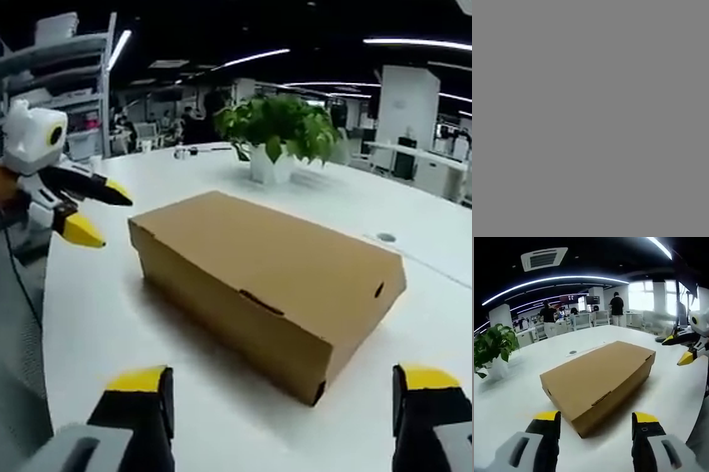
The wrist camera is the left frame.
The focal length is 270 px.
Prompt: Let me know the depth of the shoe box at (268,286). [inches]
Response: about 7.9 inches

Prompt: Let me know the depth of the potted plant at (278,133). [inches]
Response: about 27.5 inches

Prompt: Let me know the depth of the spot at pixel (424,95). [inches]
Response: about 151.4 inches

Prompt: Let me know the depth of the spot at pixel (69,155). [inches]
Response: about 78.1 inches

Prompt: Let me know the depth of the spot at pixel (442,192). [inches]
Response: about 90.9 inches

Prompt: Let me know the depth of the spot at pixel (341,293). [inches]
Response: about 7.4 inches

